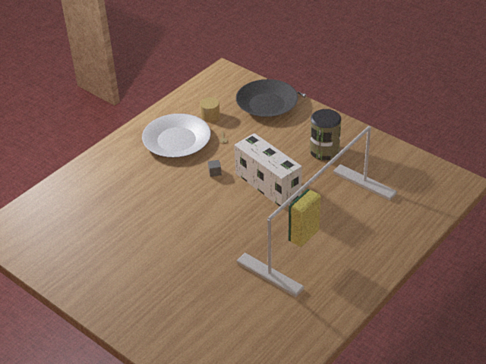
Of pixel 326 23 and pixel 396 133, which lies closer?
pixel 396 133

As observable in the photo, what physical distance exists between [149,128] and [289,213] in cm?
57.6

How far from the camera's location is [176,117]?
2.278 meters

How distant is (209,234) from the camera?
1981 millimetres

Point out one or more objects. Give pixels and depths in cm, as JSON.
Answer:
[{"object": "plate", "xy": [266, 97], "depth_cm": 235.1}]

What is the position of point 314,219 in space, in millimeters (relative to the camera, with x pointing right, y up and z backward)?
(153, -80, -1862)

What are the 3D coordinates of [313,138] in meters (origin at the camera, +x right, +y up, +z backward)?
(0.171, 0.106, -2.128)

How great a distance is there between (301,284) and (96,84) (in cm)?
200.8

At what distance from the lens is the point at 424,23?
13.180 feet

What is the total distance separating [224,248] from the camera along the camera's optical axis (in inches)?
76.71

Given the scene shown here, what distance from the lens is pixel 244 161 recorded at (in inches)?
81.38

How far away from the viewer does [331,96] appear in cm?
362.2

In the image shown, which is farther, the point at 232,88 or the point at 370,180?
the point at 232,88

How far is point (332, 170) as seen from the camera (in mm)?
2132

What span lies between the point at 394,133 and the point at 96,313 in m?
1.901

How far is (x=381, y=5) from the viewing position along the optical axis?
4.141 m

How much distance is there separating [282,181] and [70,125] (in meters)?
1.748

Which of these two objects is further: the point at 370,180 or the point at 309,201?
the point at 370,180
